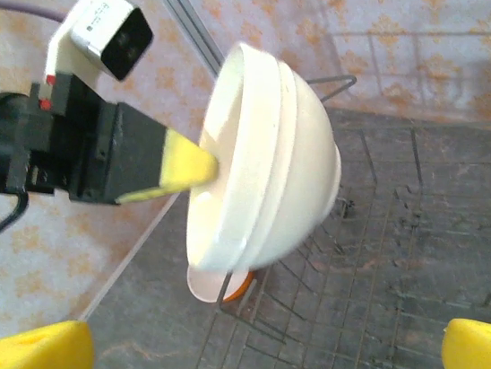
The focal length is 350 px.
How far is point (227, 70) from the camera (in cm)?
19.9
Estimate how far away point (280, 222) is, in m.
0.14
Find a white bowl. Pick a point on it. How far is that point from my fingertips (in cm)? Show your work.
Where the fingertips would meet: at (267, 336), depth ≈ 9.3 cm
White bowl: at (239, 133), depth ≈ 13.1 cm
Ahead = object depth − fingertip depth = 13.1 − 9.3 = 3.8 cm
Right of the fingertips ≈ -1.0 cm
Down from the fingertips ≈ -6.2 cm
Distance = √(ahead² + right² + down²) = √(3.8² + (-1.0)² + (-6.2)²) = 7.3 cm
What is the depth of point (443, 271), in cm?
46.0
